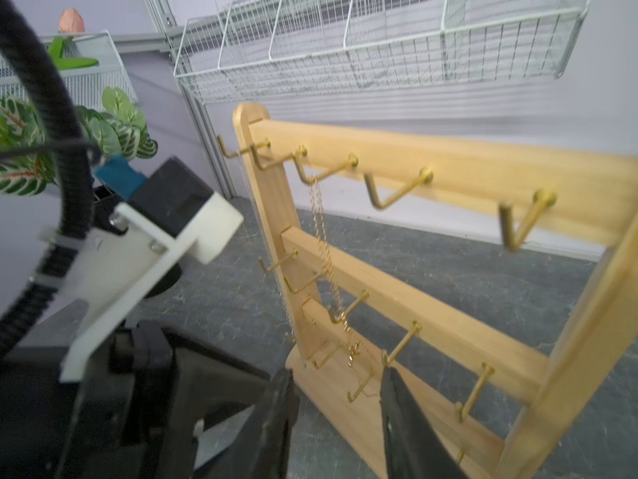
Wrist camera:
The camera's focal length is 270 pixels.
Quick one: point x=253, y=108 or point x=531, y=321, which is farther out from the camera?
point x=531, y=321
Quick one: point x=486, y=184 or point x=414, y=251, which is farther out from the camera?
point x=414, y=251
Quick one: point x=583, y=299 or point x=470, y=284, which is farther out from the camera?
point x=470, y=284
